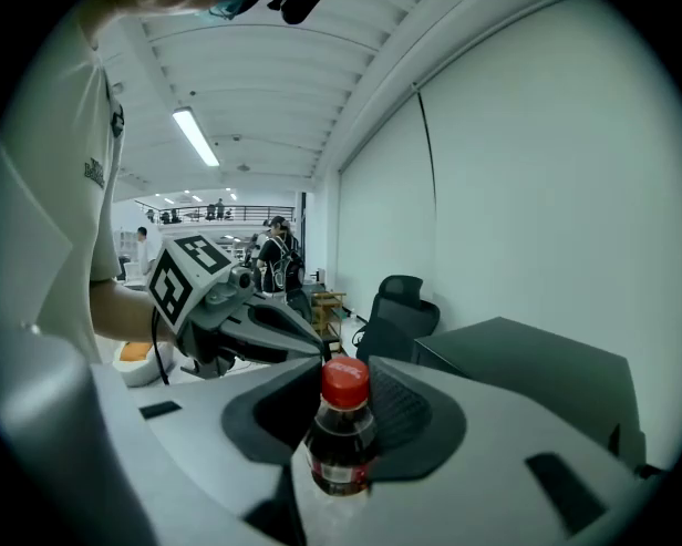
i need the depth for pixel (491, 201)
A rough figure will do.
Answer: 60 centimetres
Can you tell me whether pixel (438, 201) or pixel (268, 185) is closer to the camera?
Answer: pixel (438, 201)
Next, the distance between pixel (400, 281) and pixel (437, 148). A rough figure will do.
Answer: 91 centimetres
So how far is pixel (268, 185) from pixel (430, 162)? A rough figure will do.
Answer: 333 centimetres
